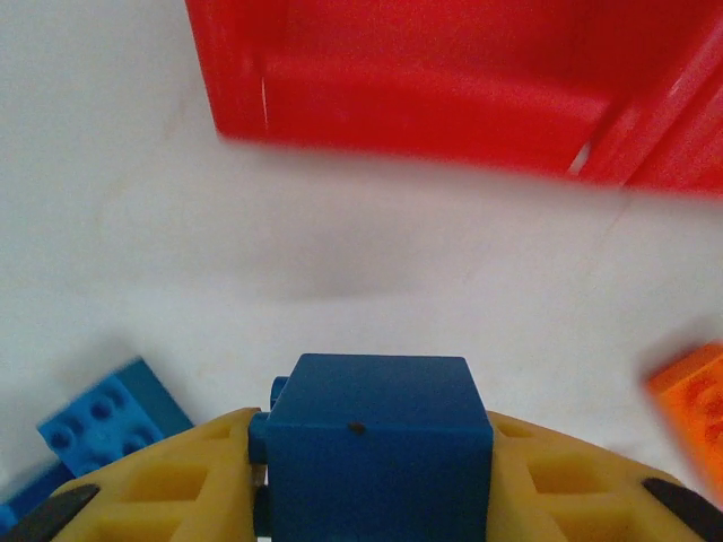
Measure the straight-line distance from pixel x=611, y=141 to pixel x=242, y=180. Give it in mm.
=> About 117 mm apart.
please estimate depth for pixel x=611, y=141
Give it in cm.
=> Somewhere near 12.3 cm.
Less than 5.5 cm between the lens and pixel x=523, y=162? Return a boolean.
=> false
